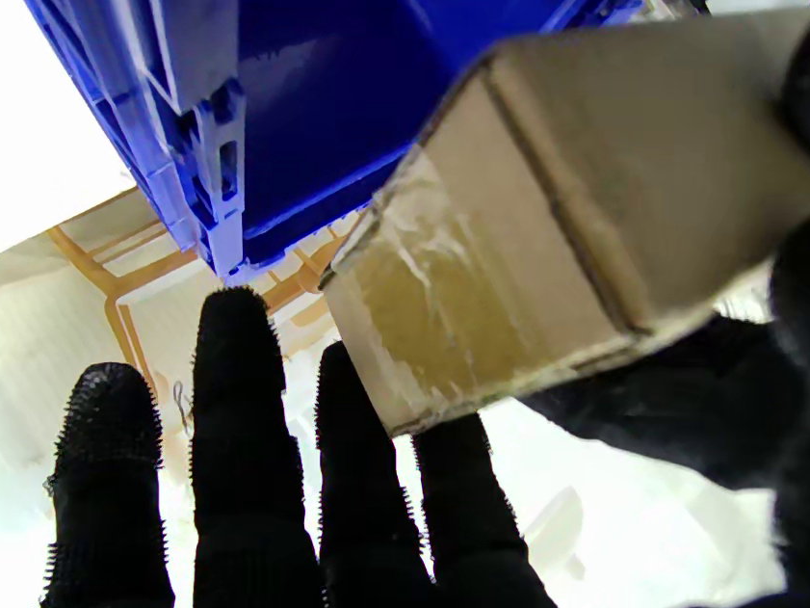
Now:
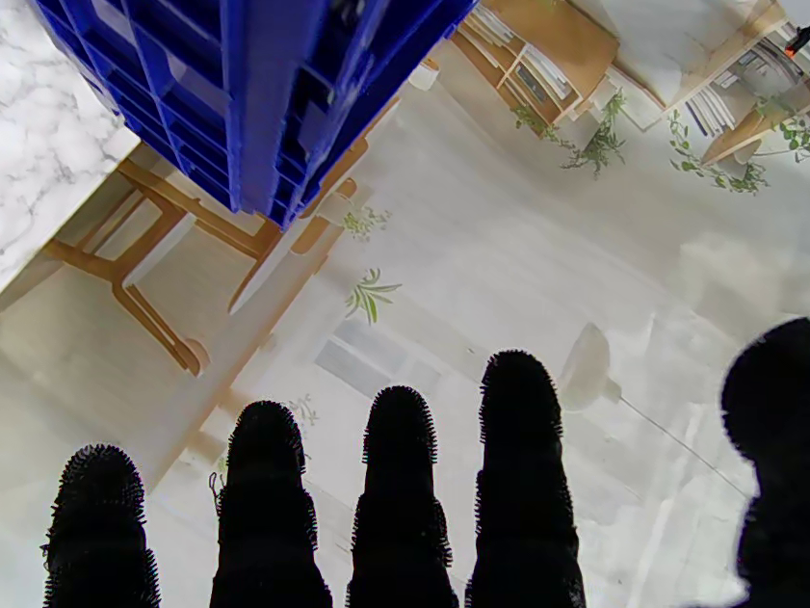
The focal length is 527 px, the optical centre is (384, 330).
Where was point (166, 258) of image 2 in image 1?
[167, 290]
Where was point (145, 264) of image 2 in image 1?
[145, 290]
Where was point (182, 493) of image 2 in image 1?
hidden
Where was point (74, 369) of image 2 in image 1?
[33, 367]
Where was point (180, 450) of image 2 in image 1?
hidden
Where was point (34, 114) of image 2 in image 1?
[48, 110]
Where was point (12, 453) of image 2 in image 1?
out of view
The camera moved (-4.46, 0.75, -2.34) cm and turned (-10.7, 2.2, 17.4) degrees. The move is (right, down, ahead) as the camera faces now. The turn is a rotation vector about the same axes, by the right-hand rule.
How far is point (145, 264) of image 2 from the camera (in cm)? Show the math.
Match in image 1: (145, 290)
Lens distortion: small
With the camera's turn undone = (145, 290) rotated by (10.7, -2.2, -17.4) degrees = (99, 269)
Parallax in x = 99 - 145 = -46 px
Pixels from centre = 99 - 384 = -285 px
Depth = (focal length × move right - pixels from centre × move ahead) / parallax = (527 × (-4.46) - (-285) × (-2.34)) / (-46) = (-2350.42 - 666.9) / (-46) = -3017.32 / (-46) = 65.6 cm
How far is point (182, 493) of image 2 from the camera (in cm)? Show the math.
Match in image 1: hidden, so can't triangulate
Estimated depth ≈ 59.4 cm
